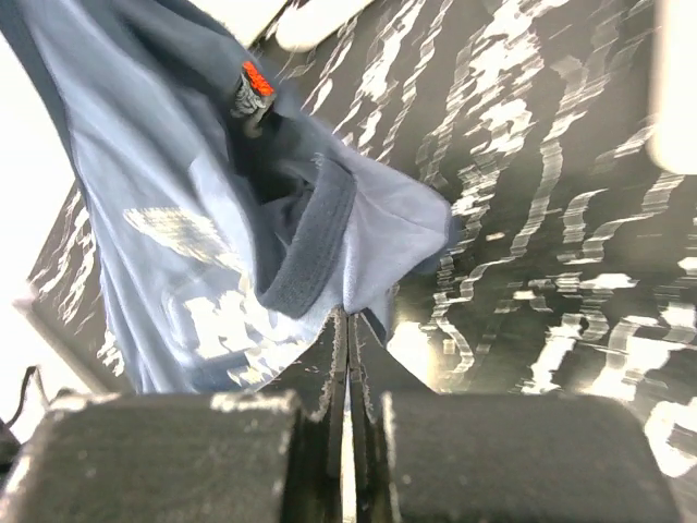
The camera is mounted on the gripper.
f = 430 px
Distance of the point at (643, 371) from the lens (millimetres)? 266 mm.
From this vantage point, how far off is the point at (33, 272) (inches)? 23.2 in.
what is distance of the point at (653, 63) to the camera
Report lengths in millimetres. 301 mm.
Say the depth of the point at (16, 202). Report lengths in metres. 0.568 m.
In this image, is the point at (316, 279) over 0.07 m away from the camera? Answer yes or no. Yes.
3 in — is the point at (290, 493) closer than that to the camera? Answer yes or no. Yes.
